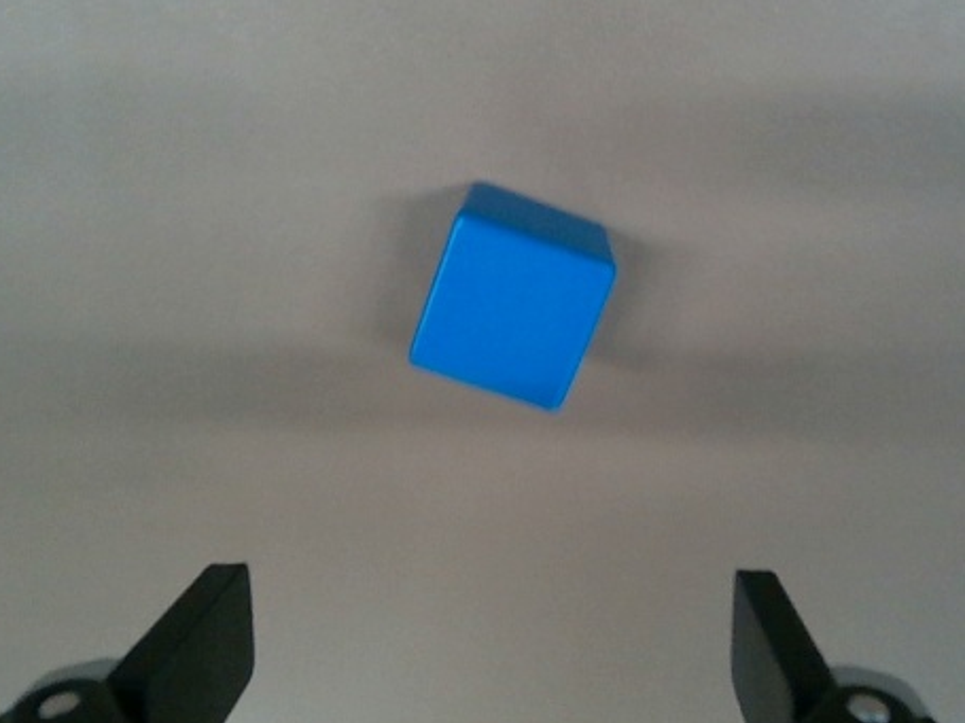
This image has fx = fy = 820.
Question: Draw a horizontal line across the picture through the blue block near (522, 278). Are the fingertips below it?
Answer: yes

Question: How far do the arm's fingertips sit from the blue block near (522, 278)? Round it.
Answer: roughly 10 centimetres

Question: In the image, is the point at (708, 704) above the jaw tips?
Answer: no

